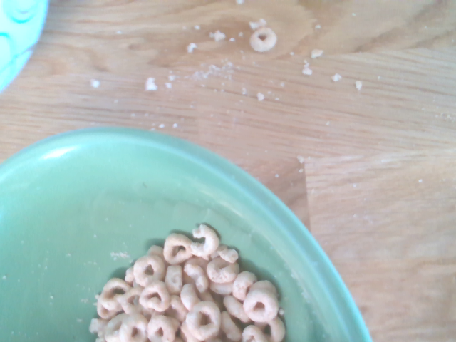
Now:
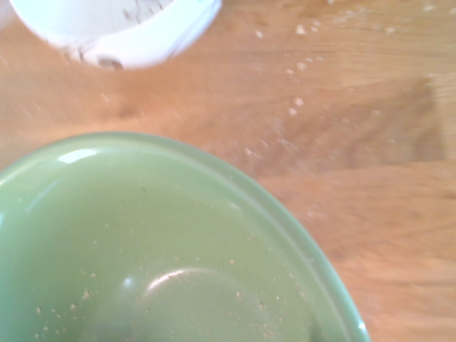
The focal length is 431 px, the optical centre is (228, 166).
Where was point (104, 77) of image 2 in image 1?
out of view
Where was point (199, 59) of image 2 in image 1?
[11, 111]
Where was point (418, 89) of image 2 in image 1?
[291, 177]
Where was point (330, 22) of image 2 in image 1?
[189, 77]
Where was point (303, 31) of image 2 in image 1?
[155, 86]
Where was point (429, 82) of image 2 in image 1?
[304, 169]
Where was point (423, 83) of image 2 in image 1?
[297, 170]
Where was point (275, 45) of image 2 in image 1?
[118, 101]
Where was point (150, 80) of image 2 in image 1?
out of view
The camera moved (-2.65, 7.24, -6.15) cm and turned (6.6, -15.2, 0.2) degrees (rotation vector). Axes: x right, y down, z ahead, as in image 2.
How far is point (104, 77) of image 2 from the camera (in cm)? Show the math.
Same point in image 1: out of view, so can't triangulate
Estimated depth: about 30.7 cm
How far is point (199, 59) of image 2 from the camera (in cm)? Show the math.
Same point in image 1: (11, 111)
Lens distortion: small
Without the rotation = (11, 111) rotated by (-6.6, 15.2, -0.2) degrees = (141, 164)
Disparity in y = 164 - 59 = 105 px
Pixels from centre = 164 - 166 = -2 px
Depth = (focal length * move down - pixels from centre * move ahead) / disparity = (431 * 7.24 - (-2) * (-6.15)) / 105 = (3120.44 - 12.3) / 105 = 3108.14 / 105 = 29.6 cm
